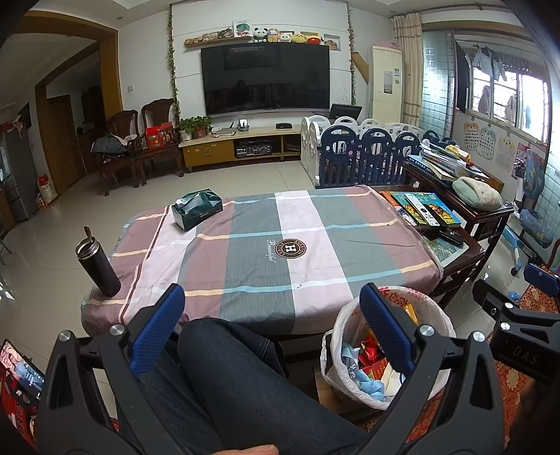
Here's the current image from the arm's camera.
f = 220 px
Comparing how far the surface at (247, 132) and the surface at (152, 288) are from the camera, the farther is the surface at (247, 132).
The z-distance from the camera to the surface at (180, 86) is 2.2 metres.
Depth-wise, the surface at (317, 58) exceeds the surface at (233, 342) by 1.9 metres.
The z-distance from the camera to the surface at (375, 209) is 0.7 metres.
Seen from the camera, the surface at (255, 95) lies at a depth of 2.4 metres.
